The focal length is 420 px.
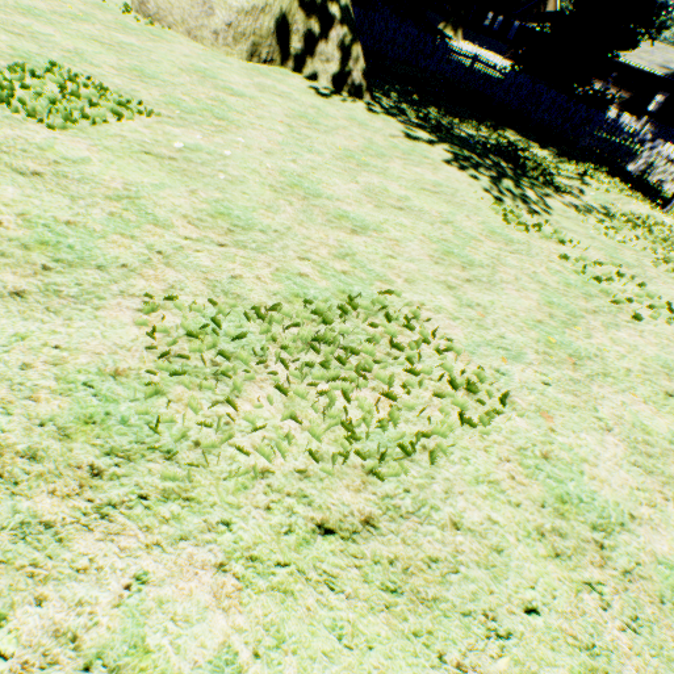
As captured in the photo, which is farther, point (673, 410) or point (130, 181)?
point (673, 410)

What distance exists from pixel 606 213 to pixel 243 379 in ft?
33.0

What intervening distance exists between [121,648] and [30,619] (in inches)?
12.6

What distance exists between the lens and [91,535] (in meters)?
1.59

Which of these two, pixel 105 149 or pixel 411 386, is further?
pixel 105 149

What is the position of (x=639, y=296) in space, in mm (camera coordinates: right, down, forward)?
(4136, -560, 6159)

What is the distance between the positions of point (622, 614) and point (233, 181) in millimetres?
4516

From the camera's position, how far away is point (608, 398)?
12.6 ft

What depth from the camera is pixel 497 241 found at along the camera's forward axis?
592 centimetres

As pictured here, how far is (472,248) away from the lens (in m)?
5.37

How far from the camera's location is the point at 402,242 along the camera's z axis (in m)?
4.77

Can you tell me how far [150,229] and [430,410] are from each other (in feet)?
8.27

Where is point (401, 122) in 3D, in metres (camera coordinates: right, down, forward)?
(1.43, -4.92, 9.83)

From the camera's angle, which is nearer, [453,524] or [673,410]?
[453,524]

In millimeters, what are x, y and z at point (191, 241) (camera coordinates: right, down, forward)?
(-1187, -773, 3312)

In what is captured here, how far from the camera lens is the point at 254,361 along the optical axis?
2.60 m

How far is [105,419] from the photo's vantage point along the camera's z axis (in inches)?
77.0

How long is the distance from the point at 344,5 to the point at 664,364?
370 inches

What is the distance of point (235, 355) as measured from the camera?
2583mm

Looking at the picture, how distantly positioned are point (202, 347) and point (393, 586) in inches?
64.3

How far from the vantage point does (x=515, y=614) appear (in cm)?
205

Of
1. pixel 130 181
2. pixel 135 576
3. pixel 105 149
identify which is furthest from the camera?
pixel 105 149

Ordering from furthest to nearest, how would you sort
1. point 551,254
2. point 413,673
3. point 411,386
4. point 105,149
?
point 551,254 > point 105,149 > point 411,386 > point 413,673
